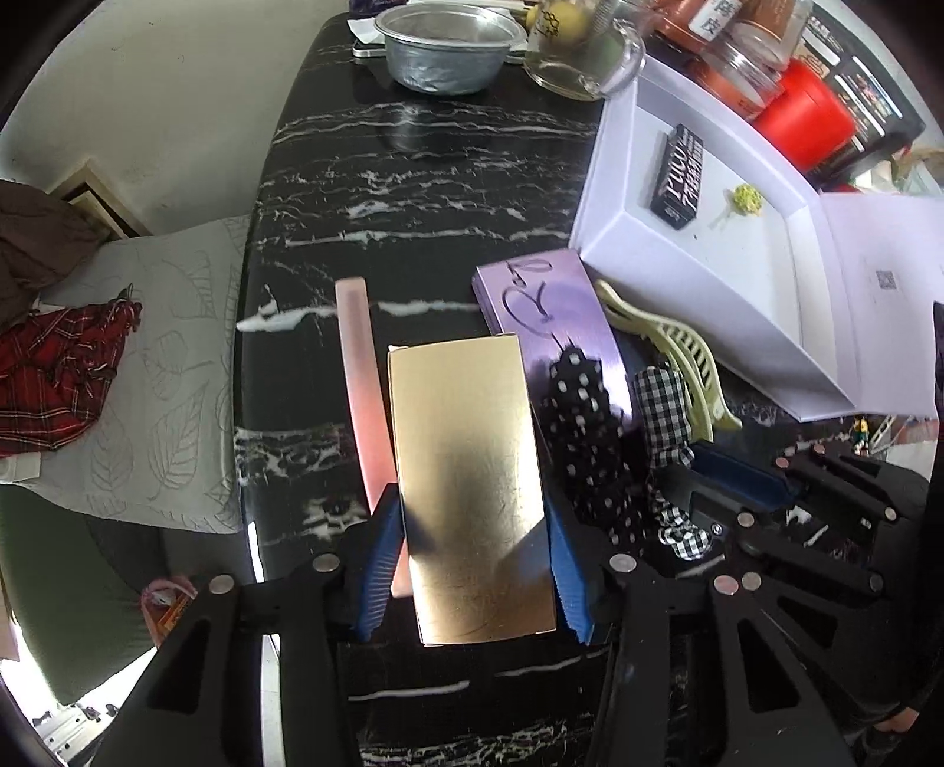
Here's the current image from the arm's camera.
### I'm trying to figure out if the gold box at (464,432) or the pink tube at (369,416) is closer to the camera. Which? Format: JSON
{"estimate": "gold box"}

